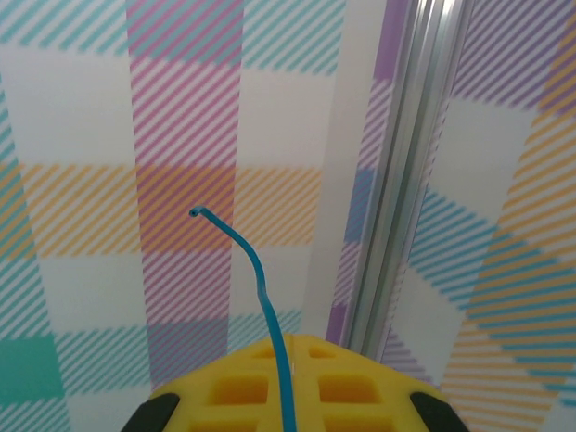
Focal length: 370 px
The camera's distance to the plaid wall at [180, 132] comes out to 315 millimetres.
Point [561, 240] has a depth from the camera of 240 millimetres.
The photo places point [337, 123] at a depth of 354 millimetres.
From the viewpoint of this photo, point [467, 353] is 322 millimetres away.
